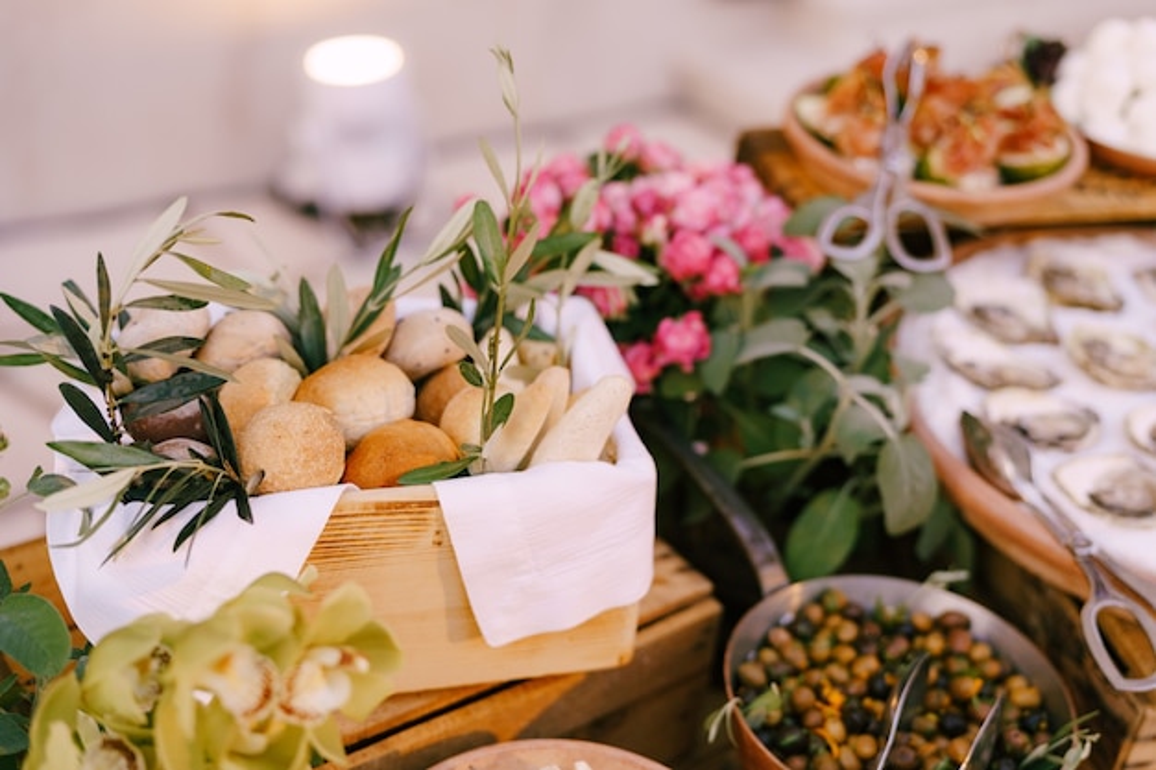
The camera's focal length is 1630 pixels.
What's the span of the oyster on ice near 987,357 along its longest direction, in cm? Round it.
10 centimetres
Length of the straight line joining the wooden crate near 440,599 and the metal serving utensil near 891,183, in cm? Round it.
50 centimetres
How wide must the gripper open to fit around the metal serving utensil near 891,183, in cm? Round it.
8 centimetres
